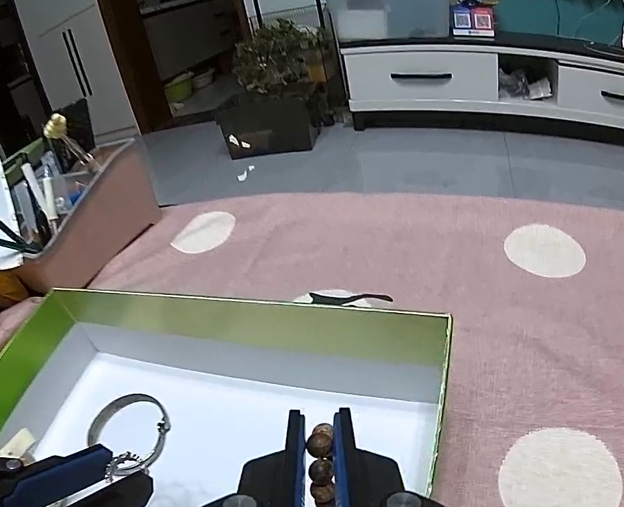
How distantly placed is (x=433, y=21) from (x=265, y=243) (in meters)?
1.427

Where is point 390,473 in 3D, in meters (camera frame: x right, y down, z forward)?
(0.018, 0.049, 0.086)

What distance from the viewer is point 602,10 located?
128.1 centimetres

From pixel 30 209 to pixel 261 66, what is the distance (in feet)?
5.164

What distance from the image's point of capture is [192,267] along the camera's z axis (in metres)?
0.385

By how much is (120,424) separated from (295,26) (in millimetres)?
1810

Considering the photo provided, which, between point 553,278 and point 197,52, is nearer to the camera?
point 553,278

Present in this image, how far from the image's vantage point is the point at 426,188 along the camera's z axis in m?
1.321

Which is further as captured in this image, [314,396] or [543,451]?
[314,396]

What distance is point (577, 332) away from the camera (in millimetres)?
243

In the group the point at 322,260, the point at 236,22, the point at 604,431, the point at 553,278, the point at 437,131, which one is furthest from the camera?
the point at 236,22

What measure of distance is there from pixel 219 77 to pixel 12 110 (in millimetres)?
1954

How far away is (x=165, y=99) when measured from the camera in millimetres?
2618

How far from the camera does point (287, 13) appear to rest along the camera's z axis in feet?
5.825

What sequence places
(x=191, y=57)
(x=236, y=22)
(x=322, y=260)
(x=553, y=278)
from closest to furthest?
(x=553, y=278), (x=322, y=260), (x=191, y=57), (x=236, y=22)

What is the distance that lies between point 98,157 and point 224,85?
9.714ft

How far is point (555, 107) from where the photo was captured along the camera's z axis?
138.4cm

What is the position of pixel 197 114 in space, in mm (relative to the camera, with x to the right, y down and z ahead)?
(-734, -915, 2590)

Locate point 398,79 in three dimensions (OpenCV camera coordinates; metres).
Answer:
(0.327, -0.688, 1.541)

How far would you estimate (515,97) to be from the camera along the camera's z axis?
1459mm

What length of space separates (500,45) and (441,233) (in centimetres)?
137.7

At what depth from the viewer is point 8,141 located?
3.017 m

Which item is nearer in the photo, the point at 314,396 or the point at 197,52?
the point at 314,396
